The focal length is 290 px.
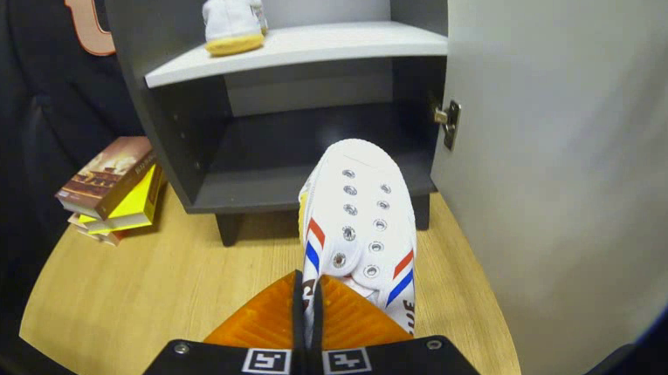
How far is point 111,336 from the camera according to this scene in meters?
0.272

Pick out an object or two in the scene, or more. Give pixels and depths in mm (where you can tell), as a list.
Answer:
- shelf (310, 50): 249 mm
- white sneaker (358, 224)
- open shoe cabinet (153, 6): 213 mm

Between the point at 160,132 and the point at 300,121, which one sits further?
the point at 300,121

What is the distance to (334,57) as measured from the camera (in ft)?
0.842

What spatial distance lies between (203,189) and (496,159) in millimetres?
362

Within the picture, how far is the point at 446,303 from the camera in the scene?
334 millimetres

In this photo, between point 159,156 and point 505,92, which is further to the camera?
point 159,156

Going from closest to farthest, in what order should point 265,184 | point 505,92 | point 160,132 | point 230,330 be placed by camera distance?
point 230,330 → point 505,92 → point 160,132 → point 265,184

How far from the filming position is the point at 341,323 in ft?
0.331

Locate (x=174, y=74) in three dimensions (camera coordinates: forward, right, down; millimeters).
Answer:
(243, -167, -133)

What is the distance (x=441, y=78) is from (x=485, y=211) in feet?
0.629

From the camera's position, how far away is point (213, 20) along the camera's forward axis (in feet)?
0.746

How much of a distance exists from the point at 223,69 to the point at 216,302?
34.3 cm

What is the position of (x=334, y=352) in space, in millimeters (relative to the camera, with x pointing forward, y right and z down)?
(75, 1, 59)

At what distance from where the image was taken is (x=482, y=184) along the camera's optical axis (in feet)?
0.908

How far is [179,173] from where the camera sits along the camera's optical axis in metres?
0.318

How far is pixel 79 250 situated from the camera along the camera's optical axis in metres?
0.398

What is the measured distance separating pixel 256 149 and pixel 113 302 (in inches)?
15.40
